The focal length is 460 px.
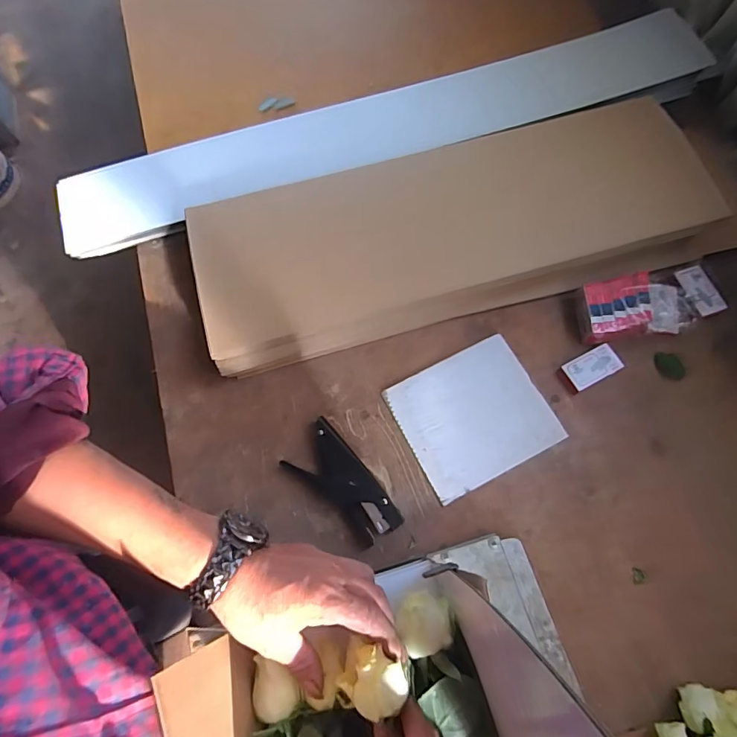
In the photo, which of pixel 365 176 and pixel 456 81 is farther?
pixel 456 81

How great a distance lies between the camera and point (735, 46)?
71.0cm

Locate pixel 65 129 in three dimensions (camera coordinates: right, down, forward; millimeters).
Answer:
(-1055, -832, 1597)

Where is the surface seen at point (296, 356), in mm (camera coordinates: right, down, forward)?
(-90, -15, 576)

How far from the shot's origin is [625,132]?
2.019ft

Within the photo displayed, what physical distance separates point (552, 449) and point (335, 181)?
433 millimetres

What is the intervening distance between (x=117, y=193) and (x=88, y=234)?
0.073 meters

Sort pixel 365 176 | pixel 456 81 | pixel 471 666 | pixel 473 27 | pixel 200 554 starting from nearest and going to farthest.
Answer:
pixel 200 554 < pixel 471 666 < pixel 365 176 < pixel 456 81 < pixel 473 27

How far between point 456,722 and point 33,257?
1732mm

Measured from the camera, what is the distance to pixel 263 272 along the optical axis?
22.02 inches

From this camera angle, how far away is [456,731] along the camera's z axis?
1.146 feet

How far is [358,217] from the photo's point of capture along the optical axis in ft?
1.946

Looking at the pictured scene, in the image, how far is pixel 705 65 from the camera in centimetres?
72.8

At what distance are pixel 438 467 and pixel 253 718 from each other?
298mm

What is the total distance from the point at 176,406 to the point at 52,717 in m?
0.389

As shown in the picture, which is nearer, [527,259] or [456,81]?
[527,259]

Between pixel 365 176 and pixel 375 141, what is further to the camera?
pixel 375 141

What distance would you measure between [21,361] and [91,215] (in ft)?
1.276

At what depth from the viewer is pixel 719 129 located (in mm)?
741

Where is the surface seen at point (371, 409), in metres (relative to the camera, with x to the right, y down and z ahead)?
(0.004, 0.052, 0.573)

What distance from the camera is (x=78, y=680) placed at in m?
0.237

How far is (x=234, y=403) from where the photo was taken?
22.62 inches

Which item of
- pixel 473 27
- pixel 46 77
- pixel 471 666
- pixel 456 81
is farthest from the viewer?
pixel 46 77
